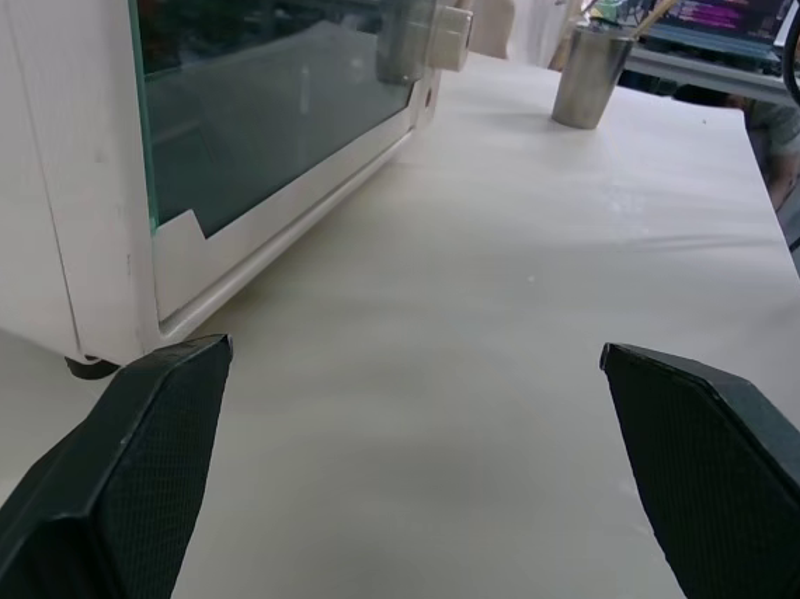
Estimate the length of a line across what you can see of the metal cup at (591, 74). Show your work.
Real span ≈ 4.7 cm
Endpoints: (566, 67), (617, 82)
Span in the image = √((617 - 566)² + (82 - 67)²) = 53 px
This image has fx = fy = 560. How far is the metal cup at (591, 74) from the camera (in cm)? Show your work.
Depth = focal length × real span / span in the image = 560 × 4.7 / 53 = 49.7 cm
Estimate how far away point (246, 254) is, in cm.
18.9
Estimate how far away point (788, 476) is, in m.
0.061
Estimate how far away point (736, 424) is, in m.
0.069
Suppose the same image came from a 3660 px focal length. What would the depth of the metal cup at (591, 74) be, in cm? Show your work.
Depth = focal length × real span / span in the image = 3660 × 4.7 / 53 = 324.6 cm
